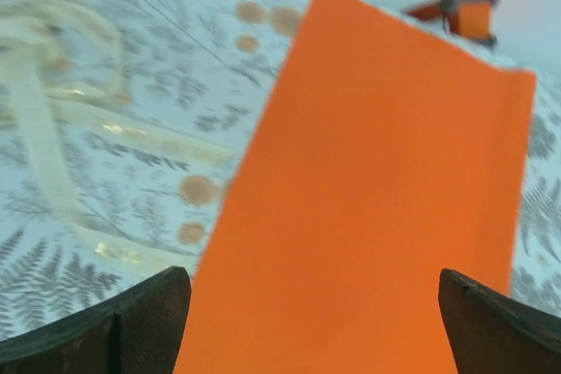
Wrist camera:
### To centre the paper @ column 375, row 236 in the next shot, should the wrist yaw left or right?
Right

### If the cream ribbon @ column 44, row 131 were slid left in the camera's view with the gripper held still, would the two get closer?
No

